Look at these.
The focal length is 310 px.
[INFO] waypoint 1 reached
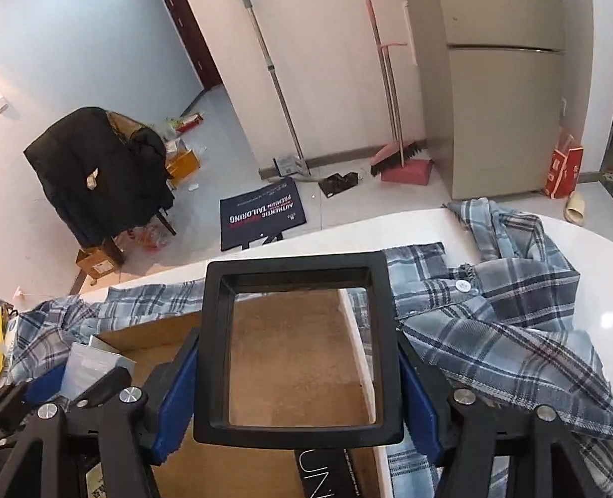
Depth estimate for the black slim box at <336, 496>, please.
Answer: 139 mm
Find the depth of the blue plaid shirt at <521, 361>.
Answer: 152 mm
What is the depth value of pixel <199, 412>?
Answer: 87 mm
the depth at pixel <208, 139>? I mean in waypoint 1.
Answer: 2469 mm
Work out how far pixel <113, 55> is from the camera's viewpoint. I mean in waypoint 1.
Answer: 1987 mm
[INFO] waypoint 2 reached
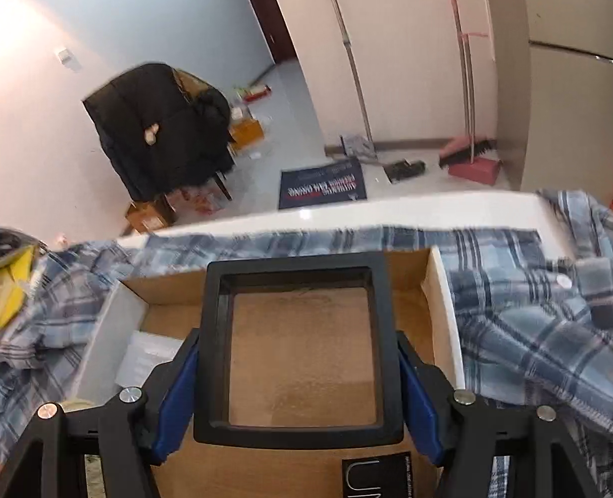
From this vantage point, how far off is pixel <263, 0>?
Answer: 2987 mm
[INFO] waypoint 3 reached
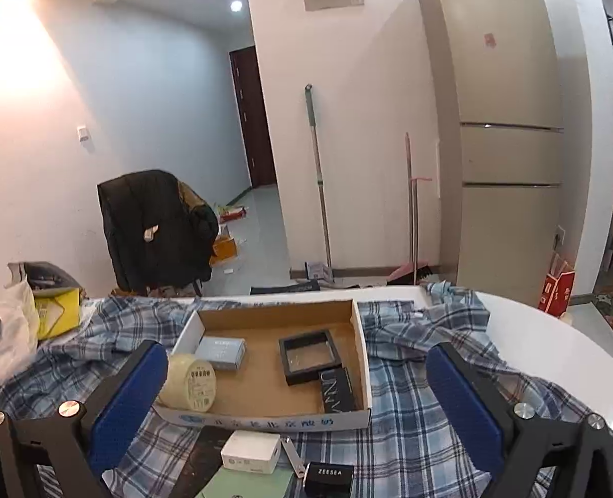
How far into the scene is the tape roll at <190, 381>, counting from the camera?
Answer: 292 mm
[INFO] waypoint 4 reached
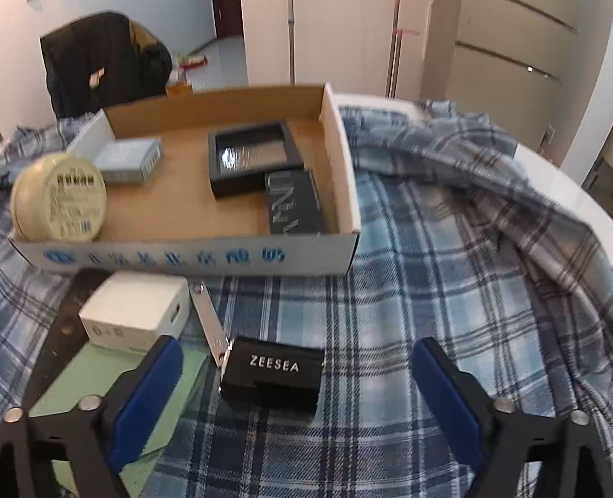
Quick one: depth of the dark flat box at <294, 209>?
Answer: 189 mm
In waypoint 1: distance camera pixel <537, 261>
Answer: 186 mm
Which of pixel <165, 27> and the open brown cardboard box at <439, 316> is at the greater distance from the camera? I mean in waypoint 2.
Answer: pixel <165, 27>
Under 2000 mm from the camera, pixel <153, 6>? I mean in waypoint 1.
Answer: no
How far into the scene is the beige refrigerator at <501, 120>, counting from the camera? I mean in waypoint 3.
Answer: 976 mm
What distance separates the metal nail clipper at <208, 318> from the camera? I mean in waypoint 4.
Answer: 156 mm
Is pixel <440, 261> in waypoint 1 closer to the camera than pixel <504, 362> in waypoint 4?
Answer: no
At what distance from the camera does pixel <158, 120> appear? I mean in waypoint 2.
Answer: 1148 mm
